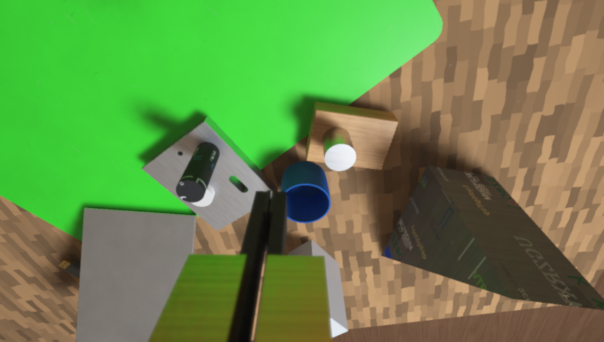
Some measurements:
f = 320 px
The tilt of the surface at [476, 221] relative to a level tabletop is 90°.
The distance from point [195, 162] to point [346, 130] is 12.4cm.
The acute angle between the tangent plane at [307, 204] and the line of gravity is 2°.
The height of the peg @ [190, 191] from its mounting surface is 5.7cm.
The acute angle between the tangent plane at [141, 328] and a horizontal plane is 32°.
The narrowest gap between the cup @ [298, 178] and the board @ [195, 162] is 0.6cm.
